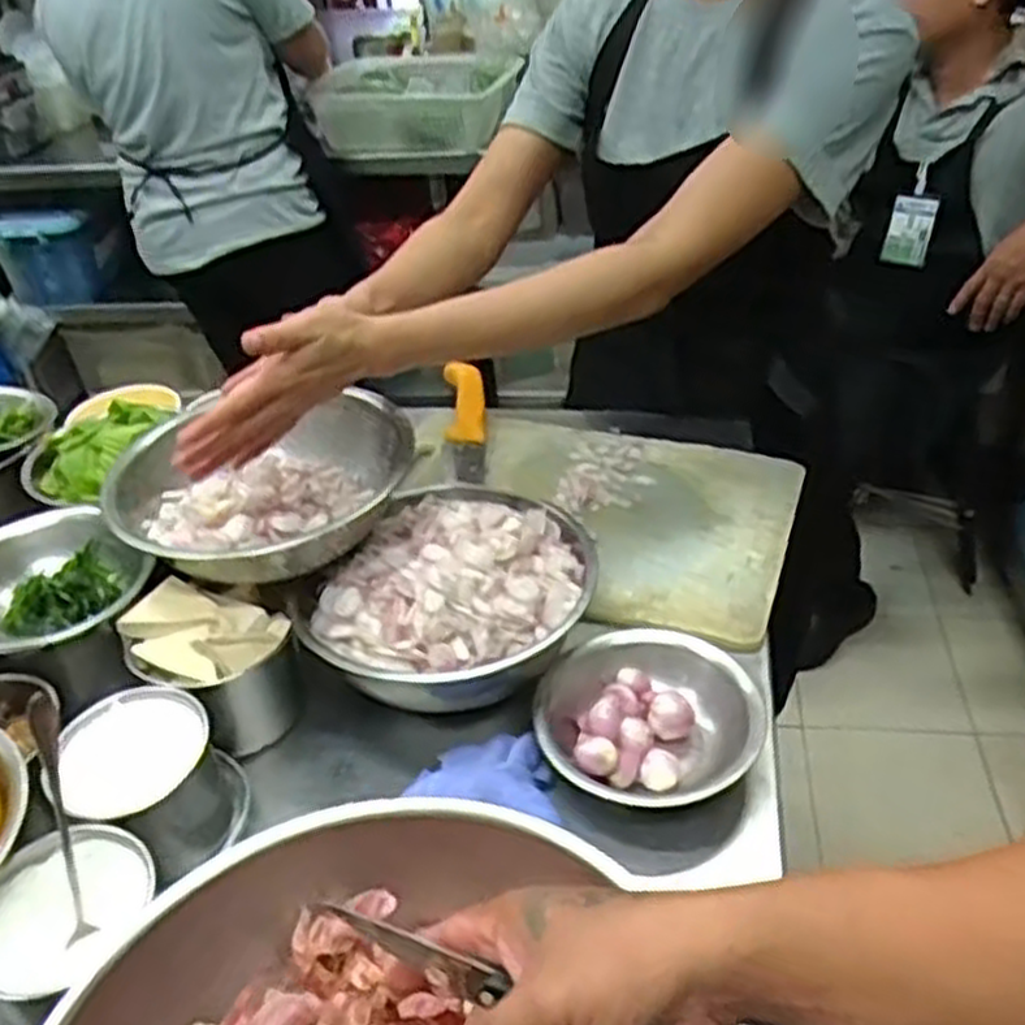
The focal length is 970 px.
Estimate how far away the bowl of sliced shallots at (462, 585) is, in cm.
72.1
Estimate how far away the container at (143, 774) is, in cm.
63.0
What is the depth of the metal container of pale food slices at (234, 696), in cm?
69.9
